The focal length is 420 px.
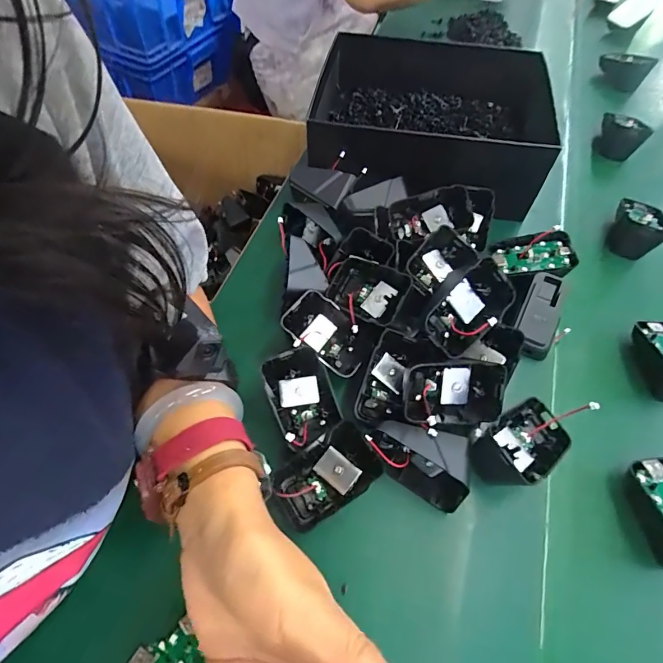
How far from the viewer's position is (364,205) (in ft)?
1.287

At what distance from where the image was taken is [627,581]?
283 mm

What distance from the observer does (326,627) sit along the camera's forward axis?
0.162 m

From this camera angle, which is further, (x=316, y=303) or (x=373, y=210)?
(x=373, y=210)

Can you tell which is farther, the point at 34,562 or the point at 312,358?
the point at 312,358

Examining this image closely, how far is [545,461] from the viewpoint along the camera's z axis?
0.282 meters

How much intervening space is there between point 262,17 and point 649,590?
3.052 ft

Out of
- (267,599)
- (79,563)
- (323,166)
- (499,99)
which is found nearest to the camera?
(267,599)

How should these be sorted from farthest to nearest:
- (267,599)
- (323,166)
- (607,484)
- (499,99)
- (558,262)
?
1. (499,99)
2. (323,166)
3. (558,262)
4. (607,484)
5. (267,599)

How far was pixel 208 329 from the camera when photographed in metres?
0.240

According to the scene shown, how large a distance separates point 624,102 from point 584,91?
0.235 feet

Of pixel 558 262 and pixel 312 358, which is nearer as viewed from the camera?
pixel 312 358

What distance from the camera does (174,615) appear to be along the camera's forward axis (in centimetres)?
24.5

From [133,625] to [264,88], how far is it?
2.890ft

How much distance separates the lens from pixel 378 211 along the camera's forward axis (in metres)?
0.391

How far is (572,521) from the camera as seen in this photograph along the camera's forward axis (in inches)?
11.87

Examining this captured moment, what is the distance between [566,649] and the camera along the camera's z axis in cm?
27.6

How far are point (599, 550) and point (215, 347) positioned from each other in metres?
0.300

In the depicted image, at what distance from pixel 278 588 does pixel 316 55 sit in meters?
0.836

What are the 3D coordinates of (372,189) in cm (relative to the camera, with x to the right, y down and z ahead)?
(3.8, -13.3, 38.9)

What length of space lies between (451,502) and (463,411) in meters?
0.062

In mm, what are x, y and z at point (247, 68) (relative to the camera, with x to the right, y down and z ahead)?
(-173, -539, 851)

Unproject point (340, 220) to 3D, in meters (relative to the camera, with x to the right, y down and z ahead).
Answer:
(0.009, -0.107, 0.403)
